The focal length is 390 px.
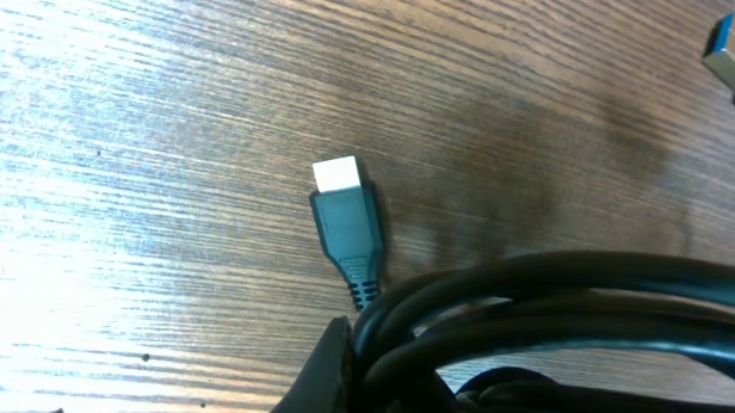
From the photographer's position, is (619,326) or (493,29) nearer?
(619,326)

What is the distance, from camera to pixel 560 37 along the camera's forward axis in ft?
0.43

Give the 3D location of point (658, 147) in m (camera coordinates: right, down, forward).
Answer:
(0.118, -0.024, 0.155)

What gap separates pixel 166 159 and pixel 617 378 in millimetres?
228

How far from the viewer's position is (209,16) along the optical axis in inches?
4.17

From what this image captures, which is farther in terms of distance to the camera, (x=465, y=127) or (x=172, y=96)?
(x=465, y=127)

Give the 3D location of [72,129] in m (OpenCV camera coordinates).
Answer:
(-0.082, -0.021, 0.107)

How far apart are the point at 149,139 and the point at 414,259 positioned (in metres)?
0.10

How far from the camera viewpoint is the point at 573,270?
7.8cm

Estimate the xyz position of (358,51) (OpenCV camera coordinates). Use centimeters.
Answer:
(-0.3, -4.7, 11.8)

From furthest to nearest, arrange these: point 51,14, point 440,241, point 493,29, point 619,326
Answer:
point 440,241, point 493,29, point 51,14, point 619,326

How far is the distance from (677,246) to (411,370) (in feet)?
0.56

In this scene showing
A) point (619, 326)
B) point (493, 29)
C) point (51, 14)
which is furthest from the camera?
point (493, 29)

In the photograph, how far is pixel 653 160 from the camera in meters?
0.16

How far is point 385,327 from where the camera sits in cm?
8.7

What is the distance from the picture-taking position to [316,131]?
122mm

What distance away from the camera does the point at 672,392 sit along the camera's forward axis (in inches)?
8.29

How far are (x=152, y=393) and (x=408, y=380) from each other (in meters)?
0.12

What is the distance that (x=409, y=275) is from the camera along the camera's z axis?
14.7 cm

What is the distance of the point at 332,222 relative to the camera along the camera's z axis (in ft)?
0.40

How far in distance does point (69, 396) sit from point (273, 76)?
128 millimetres

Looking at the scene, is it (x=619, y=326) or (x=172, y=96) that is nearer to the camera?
(x=619, y=326)

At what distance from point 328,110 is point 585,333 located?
9.0 centimetres
